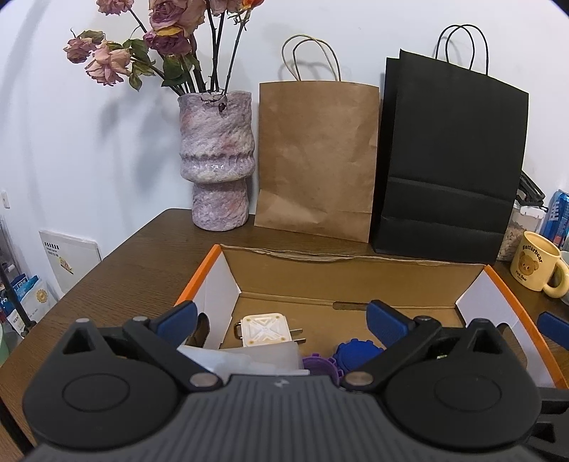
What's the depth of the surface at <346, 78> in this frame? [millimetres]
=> ~407 mm
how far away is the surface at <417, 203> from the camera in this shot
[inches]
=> ~14.8 in
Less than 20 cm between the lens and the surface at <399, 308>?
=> no
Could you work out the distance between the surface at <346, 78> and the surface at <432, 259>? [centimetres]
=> ~35.7 cm
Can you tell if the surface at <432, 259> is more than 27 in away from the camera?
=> no
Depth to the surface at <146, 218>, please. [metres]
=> ~0.628 m
